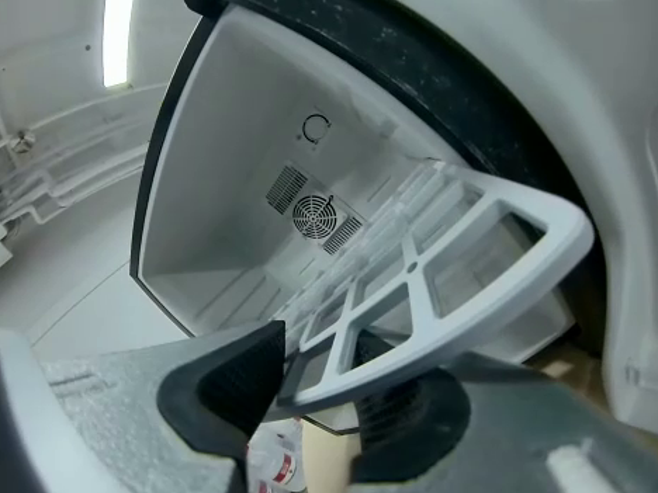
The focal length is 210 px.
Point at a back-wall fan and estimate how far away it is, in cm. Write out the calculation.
Location: (317, 211)
Opposite edges: (315, 194), (315, 239)
Size in the image = 239 - 194 = 45 px
Actual size ≈ 8.3 cm
Depth = focal length * actual size / size in the image = 210 * 8.3 / 45 = 38.7 cm
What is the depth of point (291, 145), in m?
0.353
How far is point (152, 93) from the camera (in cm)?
198.9
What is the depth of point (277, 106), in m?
0.288
